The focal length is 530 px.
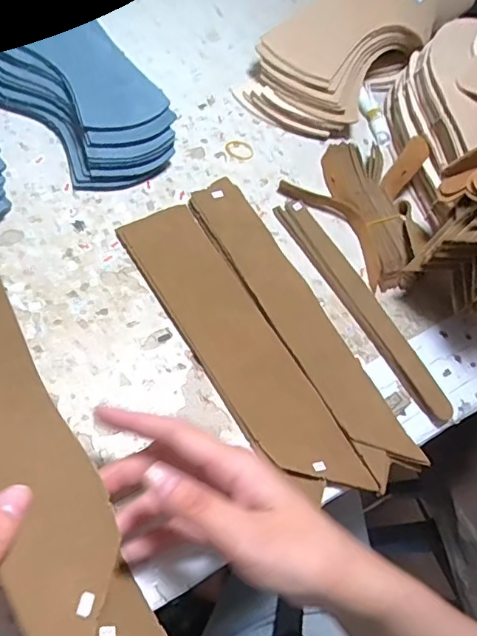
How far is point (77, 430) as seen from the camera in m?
0.320

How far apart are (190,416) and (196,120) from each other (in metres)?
0.256

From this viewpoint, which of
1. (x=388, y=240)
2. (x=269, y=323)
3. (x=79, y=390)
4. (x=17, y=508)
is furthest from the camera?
(x=388, y=240)

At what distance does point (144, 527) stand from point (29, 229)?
0.224 m

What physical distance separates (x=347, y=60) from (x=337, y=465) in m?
0.329

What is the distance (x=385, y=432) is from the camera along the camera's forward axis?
0.352m

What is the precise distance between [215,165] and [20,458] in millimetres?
284

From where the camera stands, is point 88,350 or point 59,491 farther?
point 88,350

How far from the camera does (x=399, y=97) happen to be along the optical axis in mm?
473

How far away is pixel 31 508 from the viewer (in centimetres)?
22.8

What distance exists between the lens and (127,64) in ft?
1.325

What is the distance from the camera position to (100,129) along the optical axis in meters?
0.380

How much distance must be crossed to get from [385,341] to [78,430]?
0.220 metres

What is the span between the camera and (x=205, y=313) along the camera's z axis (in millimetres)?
364

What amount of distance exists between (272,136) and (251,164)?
0.127 feet

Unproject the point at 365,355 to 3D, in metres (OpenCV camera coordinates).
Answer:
(0.091, 0.027, 0.388)

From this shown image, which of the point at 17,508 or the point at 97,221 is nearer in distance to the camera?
the point at 17,508

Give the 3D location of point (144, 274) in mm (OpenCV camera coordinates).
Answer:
(-67, -31, 375)

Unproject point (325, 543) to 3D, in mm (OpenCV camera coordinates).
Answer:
(41, 107, 250)

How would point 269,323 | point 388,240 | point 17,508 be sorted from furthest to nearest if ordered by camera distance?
point 388,240, point 269,323, point 17,508

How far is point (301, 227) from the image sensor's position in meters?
0.415

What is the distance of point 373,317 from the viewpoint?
0.390 m
